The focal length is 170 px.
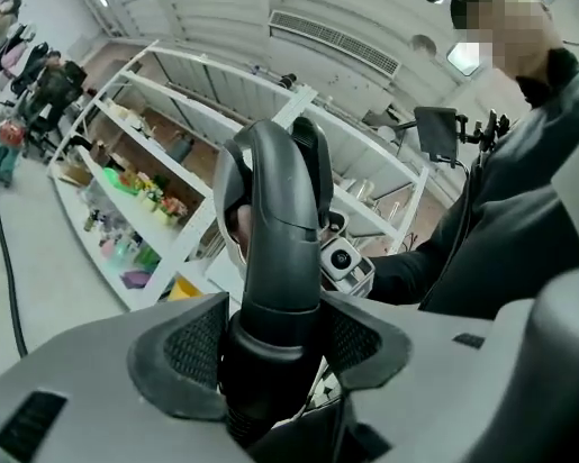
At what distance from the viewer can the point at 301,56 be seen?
119.1 centimetres

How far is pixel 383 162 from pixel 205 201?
116.7 cm

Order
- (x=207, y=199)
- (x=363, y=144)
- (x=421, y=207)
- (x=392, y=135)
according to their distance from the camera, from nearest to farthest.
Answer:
1. (x=207, y=199)
2. (x=363, y=144)
3. (x=392, y=135)
4. (x=421, y=207)

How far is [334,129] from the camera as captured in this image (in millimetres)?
1026

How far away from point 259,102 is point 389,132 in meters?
1.132

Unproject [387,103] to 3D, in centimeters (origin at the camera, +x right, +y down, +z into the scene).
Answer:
(95.8, -116.5, 124.2)

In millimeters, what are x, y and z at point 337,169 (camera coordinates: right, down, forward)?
(452, -564, 1479)

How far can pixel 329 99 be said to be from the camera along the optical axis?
41.80 inches

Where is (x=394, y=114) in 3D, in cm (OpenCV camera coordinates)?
(117.0, -122.8, 145.2)

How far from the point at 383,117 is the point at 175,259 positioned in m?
2.344

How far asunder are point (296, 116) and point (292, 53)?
3.596ft

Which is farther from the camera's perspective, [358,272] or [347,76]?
[347,76]

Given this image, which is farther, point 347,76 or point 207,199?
point 347,76

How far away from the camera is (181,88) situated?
147.2cm

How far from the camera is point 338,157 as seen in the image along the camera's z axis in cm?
130.8

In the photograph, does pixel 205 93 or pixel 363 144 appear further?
pixel 205 93

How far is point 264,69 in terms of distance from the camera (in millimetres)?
1530

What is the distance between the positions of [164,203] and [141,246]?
0.462 meters

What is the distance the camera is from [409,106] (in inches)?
54.63

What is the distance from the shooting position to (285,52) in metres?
1.217

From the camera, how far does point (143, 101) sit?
58.03 inches

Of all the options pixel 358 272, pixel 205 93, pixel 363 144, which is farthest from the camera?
pixel 205 93

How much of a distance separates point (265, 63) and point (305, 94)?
4.228 ft
